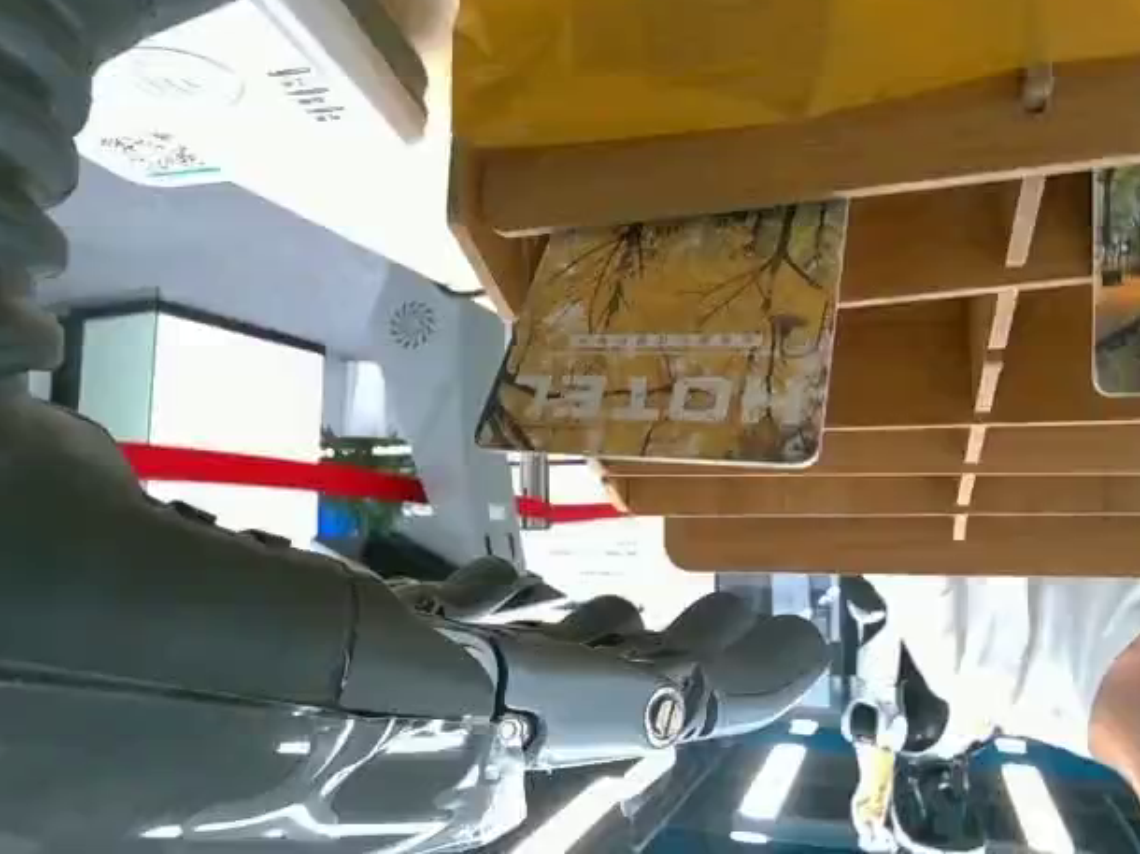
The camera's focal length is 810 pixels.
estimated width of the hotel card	6 cm
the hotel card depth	13 cm
